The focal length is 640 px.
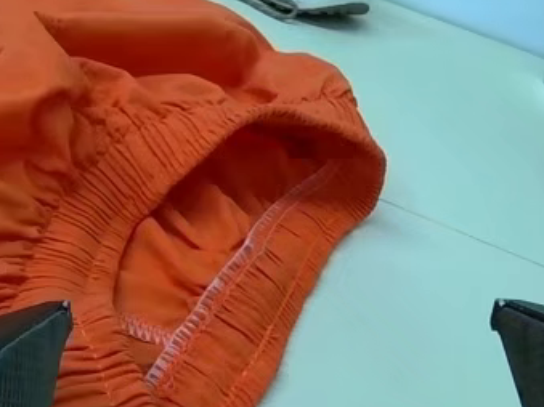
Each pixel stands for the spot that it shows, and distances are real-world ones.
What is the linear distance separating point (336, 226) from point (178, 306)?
0.309 ft

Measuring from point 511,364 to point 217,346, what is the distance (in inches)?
3.57

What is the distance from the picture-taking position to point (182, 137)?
21.5 cm

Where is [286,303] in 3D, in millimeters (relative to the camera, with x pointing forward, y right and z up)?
(205, 5, -33)

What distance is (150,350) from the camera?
0.162 meters

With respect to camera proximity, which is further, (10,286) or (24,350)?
(10,286)

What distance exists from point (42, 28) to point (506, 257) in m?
0.223

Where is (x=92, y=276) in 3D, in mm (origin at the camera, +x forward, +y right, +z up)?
(170, -49, -20)

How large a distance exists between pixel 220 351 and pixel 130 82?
0.105m

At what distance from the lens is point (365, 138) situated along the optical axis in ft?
0.878

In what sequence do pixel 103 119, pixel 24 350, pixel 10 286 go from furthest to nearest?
1. pixel 103 119
2. pixel 10 286
3. pixel 24 350

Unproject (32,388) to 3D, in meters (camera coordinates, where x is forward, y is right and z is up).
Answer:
(0.080, -0.032, -0.025)

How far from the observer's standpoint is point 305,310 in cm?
21.1

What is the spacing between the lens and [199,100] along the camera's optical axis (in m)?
0.239

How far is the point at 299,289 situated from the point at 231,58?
118 millimetres

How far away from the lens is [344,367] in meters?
0.192

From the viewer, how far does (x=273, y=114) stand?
0.784ft

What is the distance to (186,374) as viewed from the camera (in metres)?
0.161

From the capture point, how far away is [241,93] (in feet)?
0.942

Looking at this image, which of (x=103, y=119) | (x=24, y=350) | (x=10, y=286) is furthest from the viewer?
(x=103, y=119)

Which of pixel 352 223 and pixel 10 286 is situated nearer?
pixel 10 286

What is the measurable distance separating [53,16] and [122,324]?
137mm

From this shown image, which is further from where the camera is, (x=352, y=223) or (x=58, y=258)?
(x=352, y=223)
